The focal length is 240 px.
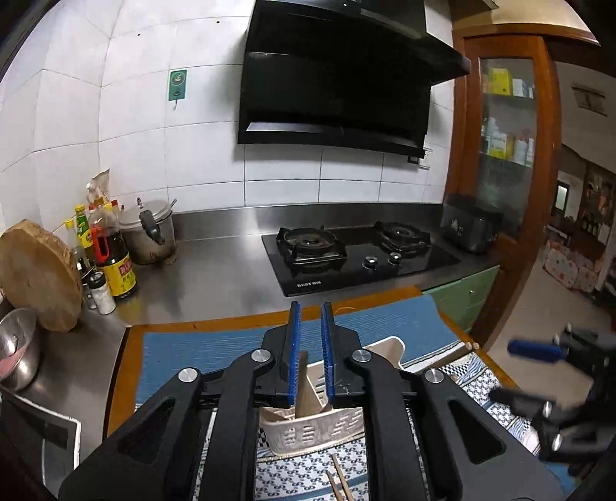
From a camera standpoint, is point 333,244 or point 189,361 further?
point 333,244

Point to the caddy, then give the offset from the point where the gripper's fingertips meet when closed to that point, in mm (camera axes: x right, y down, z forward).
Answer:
(320, 432), offset (11, 181, 89)

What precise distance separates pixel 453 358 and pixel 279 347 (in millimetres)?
484

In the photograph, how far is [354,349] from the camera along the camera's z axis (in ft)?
0.276

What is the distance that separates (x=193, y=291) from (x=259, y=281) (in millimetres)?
201

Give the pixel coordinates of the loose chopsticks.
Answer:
(343, 480)

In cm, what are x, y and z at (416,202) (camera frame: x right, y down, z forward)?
(61.2, -27.0, 125.9)

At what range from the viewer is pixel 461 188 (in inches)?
47.40

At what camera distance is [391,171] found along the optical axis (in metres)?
1.123

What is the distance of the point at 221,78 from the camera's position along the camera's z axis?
2.287 feet

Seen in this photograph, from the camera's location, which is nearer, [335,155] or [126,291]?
[126,291]

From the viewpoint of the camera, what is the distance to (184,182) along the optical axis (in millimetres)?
833

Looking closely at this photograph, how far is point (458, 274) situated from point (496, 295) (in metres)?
0.481

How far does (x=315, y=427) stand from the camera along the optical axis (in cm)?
20.4

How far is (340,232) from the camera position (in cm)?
107.1

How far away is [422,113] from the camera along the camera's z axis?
0.935m

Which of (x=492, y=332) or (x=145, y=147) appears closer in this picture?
(x=145, y=147)

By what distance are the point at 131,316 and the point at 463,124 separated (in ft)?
5.743

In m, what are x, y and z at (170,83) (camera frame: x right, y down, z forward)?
(-0.546, -0.646, 0.631)
